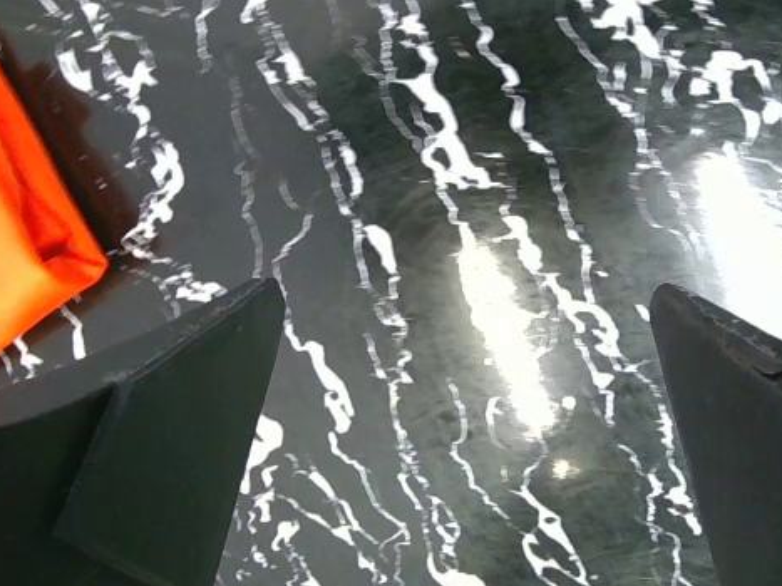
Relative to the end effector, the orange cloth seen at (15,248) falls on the left.
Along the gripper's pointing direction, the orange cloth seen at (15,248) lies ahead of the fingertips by 11 cm.
